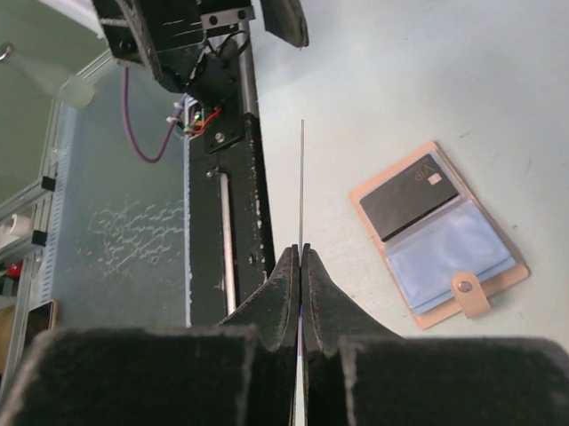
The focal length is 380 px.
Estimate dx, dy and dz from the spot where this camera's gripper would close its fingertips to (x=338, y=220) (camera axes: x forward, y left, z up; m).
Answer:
(0.271, -0.053, 0.009)

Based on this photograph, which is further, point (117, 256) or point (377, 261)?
point (117, 256)

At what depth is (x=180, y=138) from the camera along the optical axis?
2.065 ft

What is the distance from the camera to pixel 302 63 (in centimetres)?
52.9

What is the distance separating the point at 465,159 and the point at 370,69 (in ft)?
0.57

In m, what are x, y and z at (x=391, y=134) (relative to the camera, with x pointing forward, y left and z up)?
(0.416, -0.118, 0.087)

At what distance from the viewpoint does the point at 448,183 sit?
35.5 cm

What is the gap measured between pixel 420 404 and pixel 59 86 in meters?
0.96

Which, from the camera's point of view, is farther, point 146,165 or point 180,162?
point 146,165

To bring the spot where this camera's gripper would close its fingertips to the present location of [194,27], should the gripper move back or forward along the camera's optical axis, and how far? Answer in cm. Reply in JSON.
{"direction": "forward", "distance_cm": 10.3}

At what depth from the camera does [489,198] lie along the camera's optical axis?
339 mm

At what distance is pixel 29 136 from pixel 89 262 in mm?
899

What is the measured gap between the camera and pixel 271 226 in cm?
47.5

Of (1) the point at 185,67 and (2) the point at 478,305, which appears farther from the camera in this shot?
(1) the point at 185,67

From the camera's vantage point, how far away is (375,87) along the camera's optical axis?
0.45m

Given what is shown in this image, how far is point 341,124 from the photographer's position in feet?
1.50

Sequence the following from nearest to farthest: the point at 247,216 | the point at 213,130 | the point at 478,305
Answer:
the point at 478,305 → the point at 247,216 → the point at 213,130

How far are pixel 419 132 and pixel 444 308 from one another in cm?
18.3

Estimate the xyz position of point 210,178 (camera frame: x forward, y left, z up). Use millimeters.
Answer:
(553, 105, 49)

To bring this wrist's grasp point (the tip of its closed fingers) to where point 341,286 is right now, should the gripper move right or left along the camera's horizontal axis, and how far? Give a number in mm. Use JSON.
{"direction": "right", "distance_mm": 53}

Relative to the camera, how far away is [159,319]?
52.1 cm

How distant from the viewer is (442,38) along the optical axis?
418 millimetres

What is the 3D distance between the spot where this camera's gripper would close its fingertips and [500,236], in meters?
0.25

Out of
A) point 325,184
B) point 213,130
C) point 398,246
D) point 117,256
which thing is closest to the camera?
point 398,246

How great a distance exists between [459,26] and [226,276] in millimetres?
395

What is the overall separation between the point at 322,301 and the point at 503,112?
35.1 cm

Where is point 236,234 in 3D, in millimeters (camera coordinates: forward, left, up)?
(495, 60, -28)
